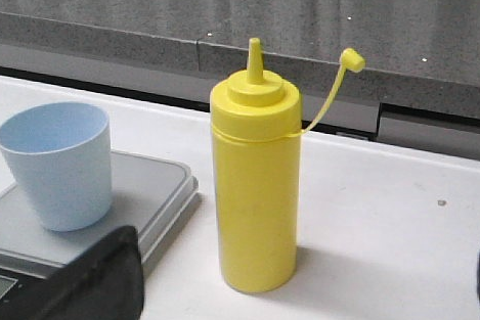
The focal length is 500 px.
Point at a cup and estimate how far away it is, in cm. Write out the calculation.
Location: (54, 135)
Opposite edges: (51, 104), (58, 230)
Span in the image = √((58 - 51)² + (230 - 104)²) = 126 px
Actual span ≈ 10.0 cm
Distance = focal length · actual span / span in the image = 500 · 10.0 / 126 = 39.7 cm
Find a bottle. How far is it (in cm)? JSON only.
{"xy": [257, 130], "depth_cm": 31.9}
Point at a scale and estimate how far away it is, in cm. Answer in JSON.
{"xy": [155, 191], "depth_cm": 44.5}
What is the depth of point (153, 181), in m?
0.458
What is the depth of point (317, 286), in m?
0.410
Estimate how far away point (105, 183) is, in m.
0.401
